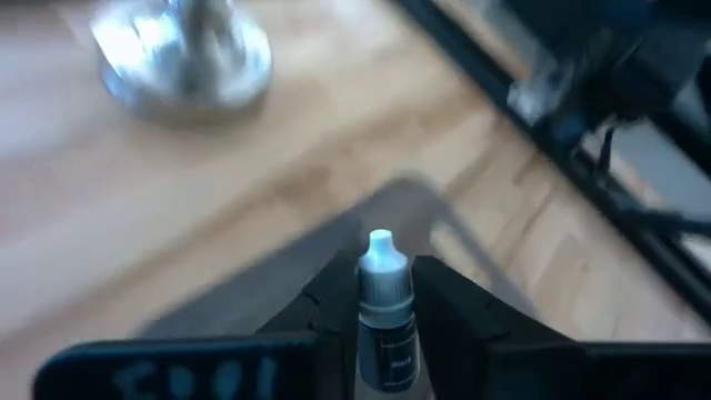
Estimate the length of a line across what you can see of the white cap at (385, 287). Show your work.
Physical span ≈ 2.6 cm
Endpoints: (384, 230), (387, 328)
Apparent span = √((387 - 384)² + (328 - 230)²) = 98 px
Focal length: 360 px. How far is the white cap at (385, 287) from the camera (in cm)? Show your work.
Distance = focal length × physical span / apparent span = 360 × 2.6 / 98 = 9.6 cm
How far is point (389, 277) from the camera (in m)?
0.095
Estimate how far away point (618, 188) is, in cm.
46.5
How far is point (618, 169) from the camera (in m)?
0.493
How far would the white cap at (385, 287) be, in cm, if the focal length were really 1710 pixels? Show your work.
Distance = focal length × physical span / apparent span = 1710 × 2.6 / 98 = 45.4 cm
